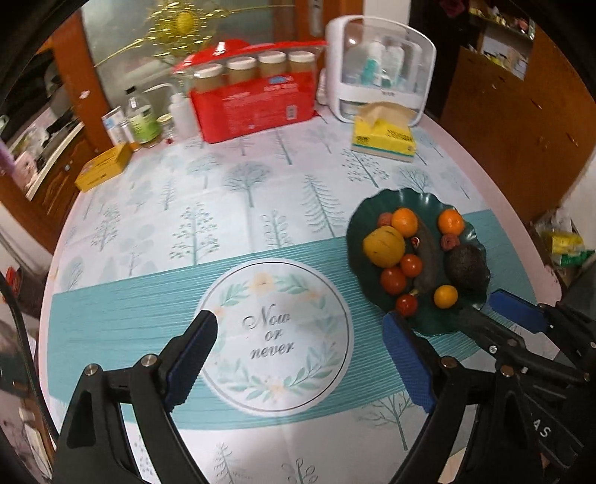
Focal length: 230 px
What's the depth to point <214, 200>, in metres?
0.374m.

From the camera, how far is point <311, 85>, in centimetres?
42.0cm.

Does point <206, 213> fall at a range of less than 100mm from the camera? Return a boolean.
False

